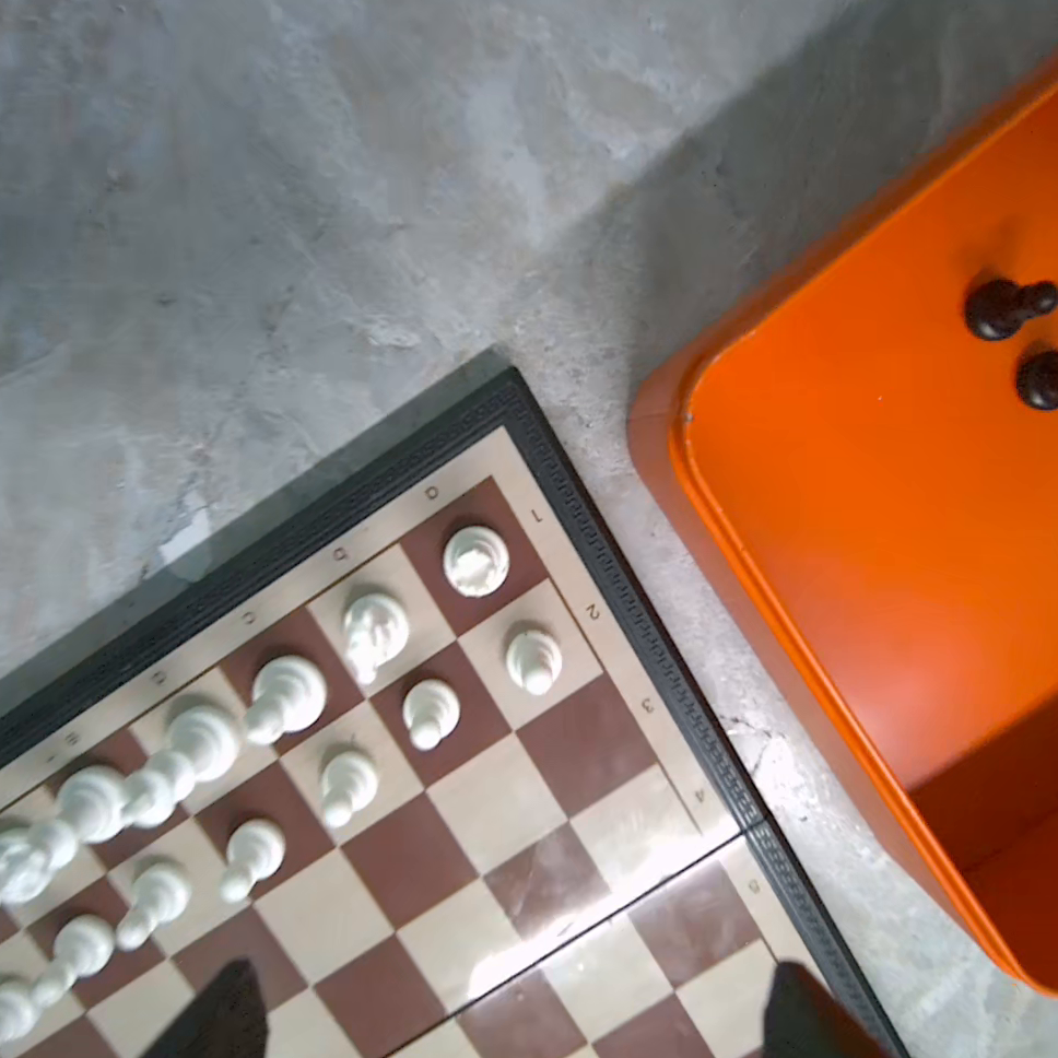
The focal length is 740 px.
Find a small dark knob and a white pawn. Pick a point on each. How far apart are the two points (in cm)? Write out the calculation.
Small dark knob: at (1003, 306), depth ≈ 20.1 cm
White pawn: at (254, 844), depth ≈ 21.1 cm
Offset across the image ≈ 25.1 cm
Depth offset = 21.1 - 20.1 = 1.0 cm
Total distance = √(offset across the image² + depth offset²) = √(25.1² + 1.0²) = 25.1 cm
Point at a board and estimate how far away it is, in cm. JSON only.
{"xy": [516, 949], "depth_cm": 22.6}
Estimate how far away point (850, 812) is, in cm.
23.9
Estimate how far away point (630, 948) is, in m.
0.227
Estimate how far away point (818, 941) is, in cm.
22.8
